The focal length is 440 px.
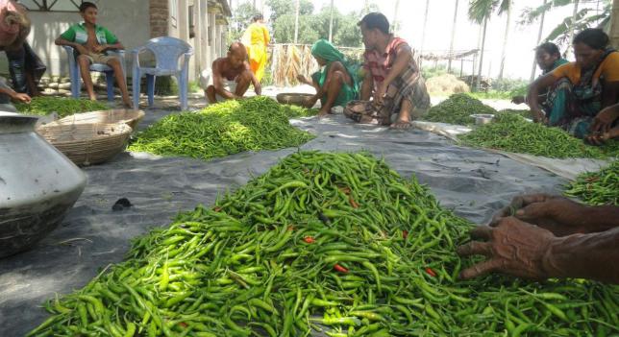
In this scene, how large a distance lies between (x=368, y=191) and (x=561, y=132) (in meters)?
4.66

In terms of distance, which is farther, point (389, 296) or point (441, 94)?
point (441, 94)

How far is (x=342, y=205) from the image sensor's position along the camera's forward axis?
230 cm

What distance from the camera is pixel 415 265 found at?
6.77ft

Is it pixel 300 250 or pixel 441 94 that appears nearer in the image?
pixel 300 250

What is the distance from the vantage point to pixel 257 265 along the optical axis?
203 centimetres

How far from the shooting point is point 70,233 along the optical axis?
2.74 meters

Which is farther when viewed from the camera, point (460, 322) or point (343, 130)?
point (343, 130)

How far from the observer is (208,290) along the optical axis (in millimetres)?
1902

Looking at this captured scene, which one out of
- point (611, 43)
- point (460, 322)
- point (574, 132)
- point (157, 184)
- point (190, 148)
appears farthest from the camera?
point (611, 43)

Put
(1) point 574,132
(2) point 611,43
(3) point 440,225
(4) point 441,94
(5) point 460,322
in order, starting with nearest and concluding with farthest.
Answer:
(5) point 460,322 → (3) point 440,225 → (1) point 574,132 → (2) point 611,43 → (4) point 441,94

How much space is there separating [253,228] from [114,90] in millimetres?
10536

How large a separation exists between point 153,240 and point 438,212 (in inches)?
62.1

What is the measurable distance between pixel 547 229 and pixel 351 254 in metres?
0.85

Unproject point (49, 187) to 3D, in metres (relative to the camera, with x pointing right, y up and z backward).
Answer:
(-1.35, -0.10, -2.31)

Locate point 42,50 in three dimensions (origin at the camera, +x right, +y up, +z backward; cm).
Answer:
(-631, 280, -1049)

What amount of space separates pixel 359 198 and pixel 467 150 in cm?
374

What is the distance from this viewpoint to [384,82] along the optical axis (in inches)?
301

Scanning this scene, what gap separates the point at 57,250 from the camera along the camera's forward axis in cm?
253

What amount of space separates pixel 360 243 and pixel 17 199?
5.51ft

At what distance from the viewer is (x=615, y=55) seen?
5953 millimetres

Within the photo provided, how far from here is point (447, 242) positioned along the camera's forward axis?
7.52 ft

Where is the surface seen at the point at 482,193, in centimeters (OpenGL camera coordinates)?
(154, -22, -394)
